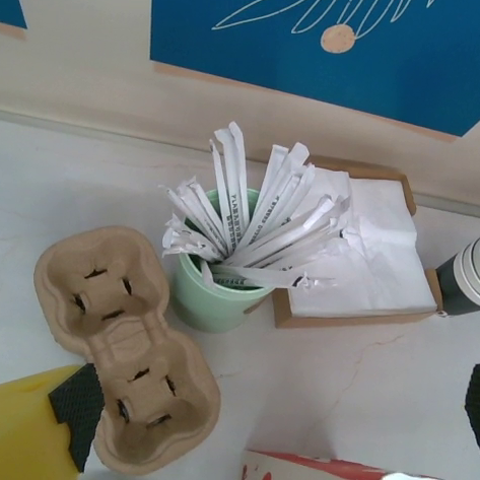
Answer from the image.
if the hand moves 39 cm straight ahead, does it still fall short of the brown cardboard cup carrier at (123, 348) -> No.
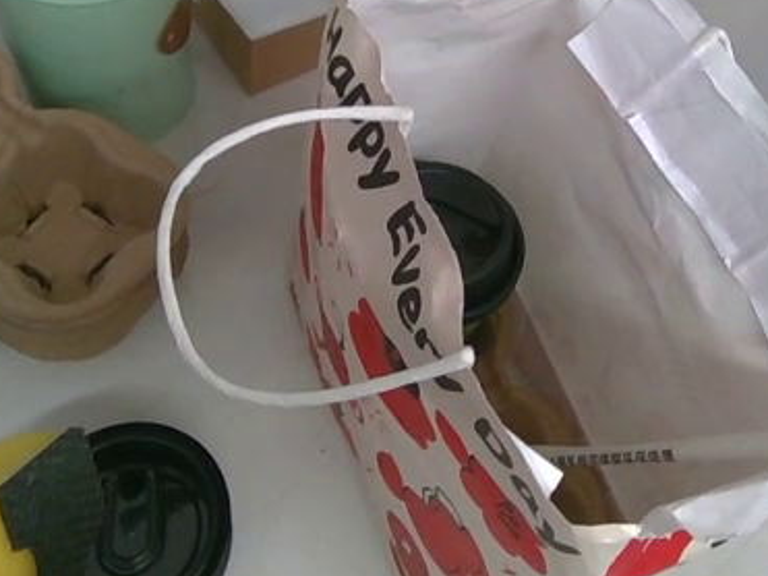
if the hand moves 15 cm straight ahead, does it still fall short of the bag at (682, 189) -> Yes.
